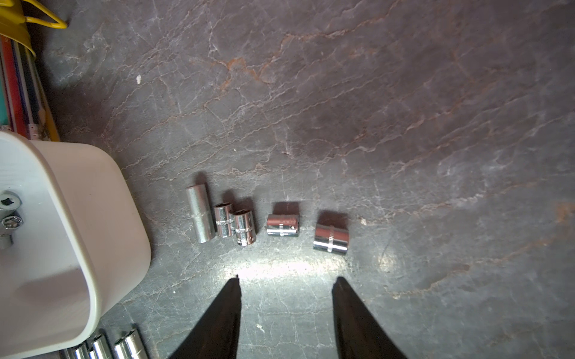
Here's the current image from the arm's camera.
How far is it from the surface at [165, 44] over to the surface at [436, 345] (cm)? 33.3 centimeters.
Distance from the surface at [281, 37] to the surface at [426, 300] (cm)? 22.7 centimeters.
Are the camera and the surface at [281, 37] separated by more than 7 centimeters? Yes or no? Yes.
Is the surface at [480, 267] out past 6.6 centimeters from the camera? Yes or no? Yes.
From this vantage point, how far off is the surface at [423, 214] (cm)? 15.3 centimeters.
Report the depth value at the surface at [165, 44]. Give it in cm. 17.9 centimeters.
